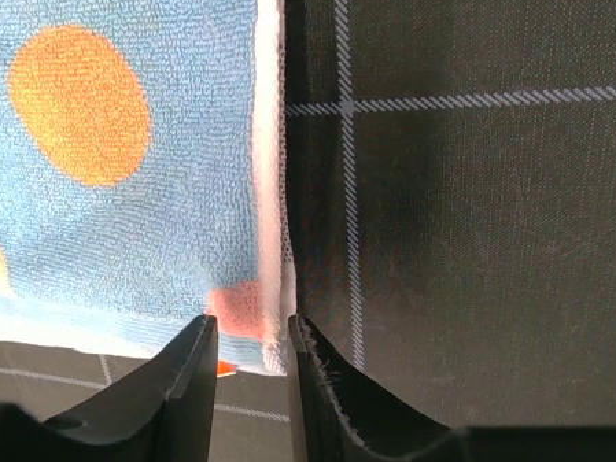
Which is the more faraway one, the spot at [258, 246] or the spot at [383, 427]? the spot at [258, 246]
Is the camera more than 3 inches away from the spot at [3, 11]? yes
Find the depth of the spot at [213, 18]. 5.3 inches
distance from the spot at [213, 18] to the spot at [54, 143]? 2.6 inches
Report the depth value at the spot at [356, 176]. 5.8 inches
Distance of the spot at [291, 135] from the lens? 5.8 inches
